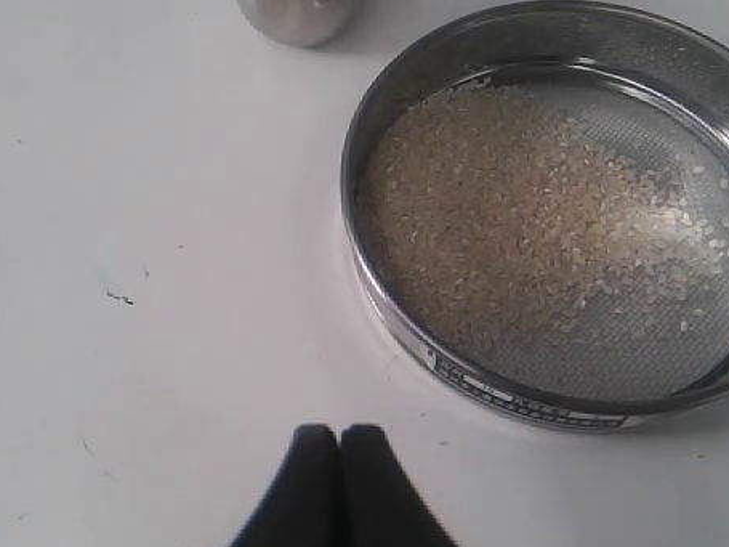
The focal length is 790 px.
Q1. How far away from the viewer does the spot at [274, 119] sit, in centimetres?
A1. 41.1 cm

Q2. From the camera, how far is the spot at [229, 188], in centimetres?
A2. 39.0 cm

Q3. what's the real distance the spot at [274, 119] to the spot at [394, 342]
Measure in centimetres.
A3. 13.9 cm

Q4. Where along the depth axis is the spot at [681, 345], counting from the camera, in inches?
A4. 14.0 in

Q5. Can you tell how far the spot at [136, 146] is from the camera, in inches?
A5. 15.8 in

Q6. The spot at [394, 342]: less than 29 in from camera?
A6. yes

